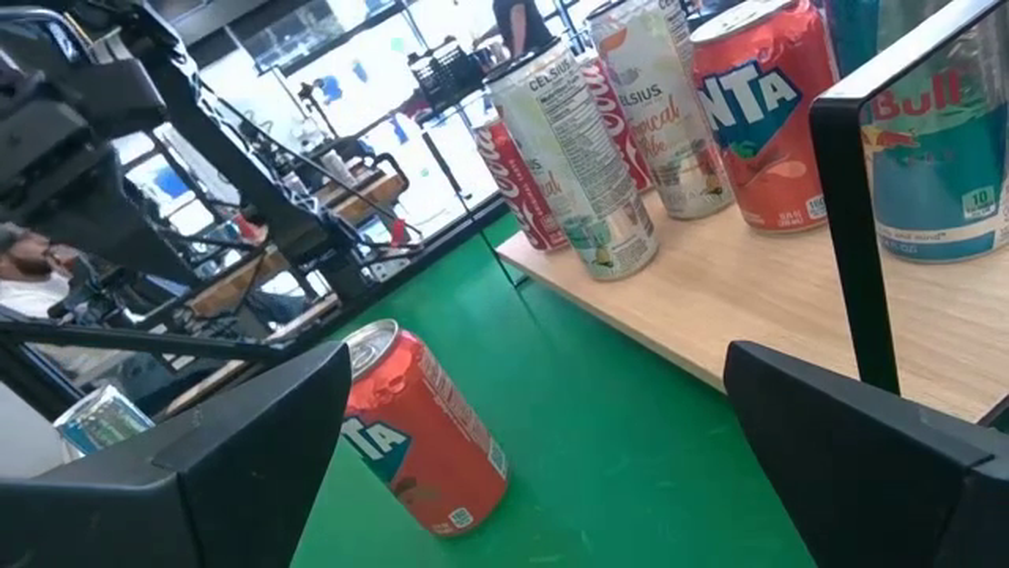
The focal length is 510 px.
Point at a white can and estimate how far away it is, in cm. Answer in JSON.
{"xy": [544, 101], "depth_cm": 29.5}
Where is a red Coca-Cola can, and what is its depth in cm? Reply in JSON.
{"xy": [495, 144], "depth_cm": 39.7}
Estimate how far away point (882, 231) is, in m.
0.241
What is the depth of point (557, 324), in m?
0.436
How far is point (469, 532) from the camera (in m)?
0.301
